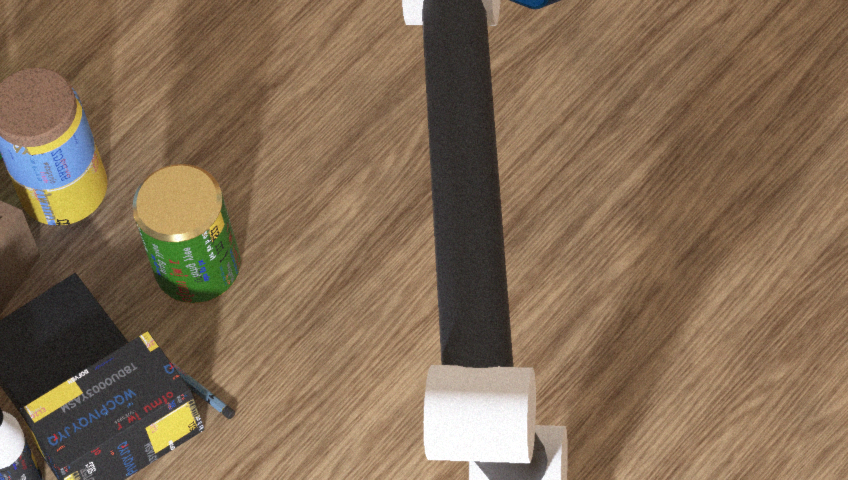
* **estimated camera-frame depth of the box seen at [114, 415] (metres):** 2.5
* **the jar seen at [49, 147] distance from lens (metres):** 2.6
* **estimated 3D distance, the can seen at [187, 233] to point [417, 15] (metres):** 0.3
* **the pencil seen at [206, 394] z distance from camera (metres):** 2.6
